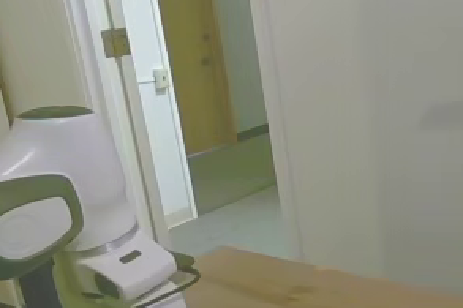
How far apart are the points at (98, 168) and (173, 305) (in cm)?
15.0
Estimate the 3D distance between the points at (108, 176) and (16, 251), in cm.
11.0
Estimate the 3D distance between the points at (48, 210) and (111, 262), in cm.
9.0
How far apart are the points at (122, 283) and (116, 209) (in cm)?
7.5
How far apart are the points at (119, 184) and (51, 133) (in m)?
0.081
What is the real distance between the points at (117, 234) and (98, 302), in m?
0.101
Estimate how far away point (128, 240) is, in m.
0.616
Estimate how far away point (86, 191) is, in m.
0.576
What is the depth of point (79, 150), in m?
0.567
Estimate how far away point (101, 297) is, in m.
0.626
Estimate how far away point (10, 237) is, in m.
0.513
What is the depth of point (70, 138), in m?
0.561
